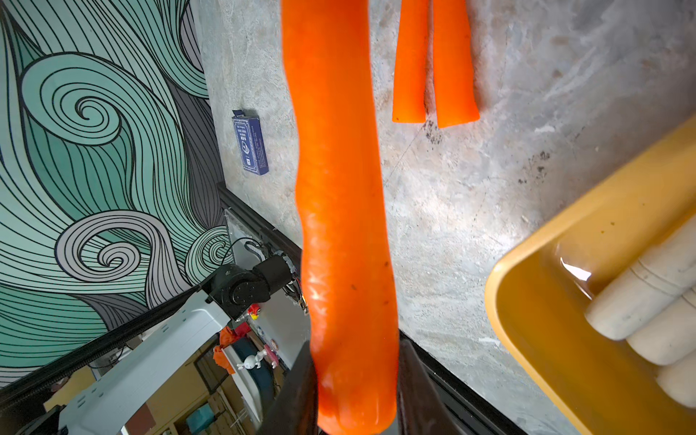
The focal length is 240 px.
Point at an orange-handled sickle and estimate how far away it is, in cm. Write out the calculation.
Position in the image: (346, 261)
Endpoints: (301, 219), (384, 211)
Size in the image = √((384 − 301)² + (219 − 211)²) = 83 px
Actual size ≈ 2.4 cm
Depth = focal length × actual size ÷ size in the image = 240 × 2.4 ÷ 83 = 6.9 cm
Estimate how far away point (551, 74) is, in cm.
16.4
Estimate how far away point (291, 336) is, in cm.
66.9
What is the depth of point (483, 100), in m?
0.195
